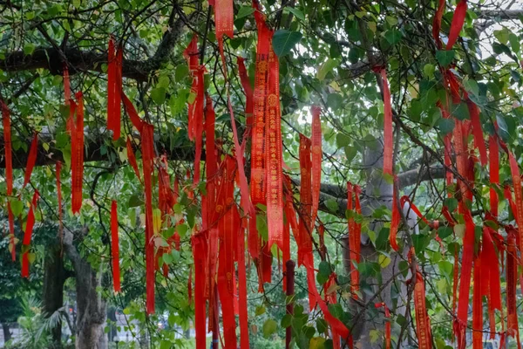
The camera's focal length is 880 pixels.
**In this image, is the red ribbon with gold text near (x=115, y=246) narrower than 0.16 feet?**
Yes.

**Of the two, the red ribbon near (x=274, y=157) and the red ribbon with gold text near (x=115, y=246), which one is farther back? Tell me briefly.**
Probably the red ribbon with gold text.

